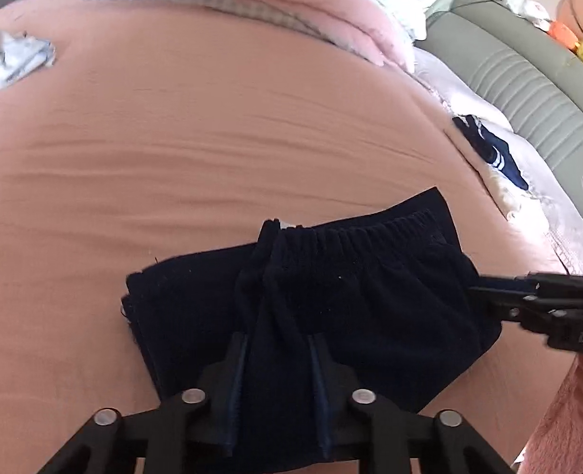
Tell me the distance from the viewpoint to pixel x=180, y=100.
The depth of pixel x=180, y=100 is 23.5 centimeters.

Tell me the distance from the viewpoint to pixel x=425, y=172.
The depth of pixel x=425, y=172 is 32.8 centimeters.

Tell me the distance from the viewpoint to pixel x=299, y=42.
The depth of pixel x=299, y=42 is 50.6 centimeters.

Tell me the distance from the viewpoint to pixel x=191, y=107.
The depth of pixel x=191, y=107 is 23.4 centimeters.

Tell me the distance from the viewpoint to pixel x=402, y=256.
The depth of pixel x=402, y=256 is 17.8 centimeters.

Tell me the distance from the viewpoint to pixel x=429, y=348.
The depth of pixel x=429, y=348 is 14.7 centimeters.

